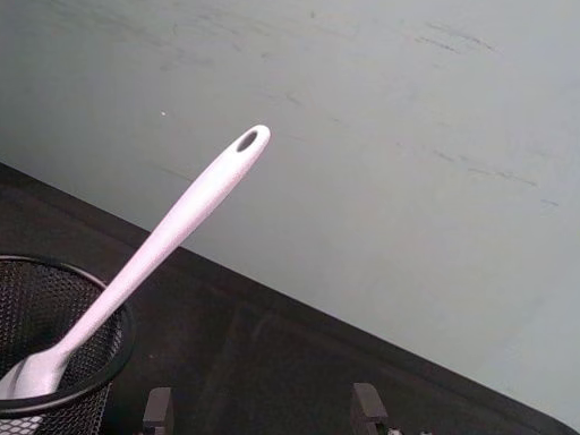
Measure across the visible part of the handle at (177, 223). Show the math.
True size ~ 12.4 cm
Edge pixels: (62, 353), (265, 126)
Size in pixels = sqrt((265 - 62)**2 + (353 - 126)**2) = 305 px
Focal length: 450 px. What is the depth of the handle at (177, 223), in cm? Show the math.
Depth = focal length * true size / size in pixels = 450 * 12.4 / 305 = 18.3 cm
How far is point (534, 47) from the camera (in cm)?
55.3
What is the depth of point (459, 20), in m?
0.568
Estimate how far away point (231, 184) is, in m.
0.176
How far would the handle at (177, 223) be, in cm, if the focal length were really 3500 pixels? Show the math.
Depth = focal length * true size / size in pixels = 3500 * 12.4 / 305 = 142.3 cm
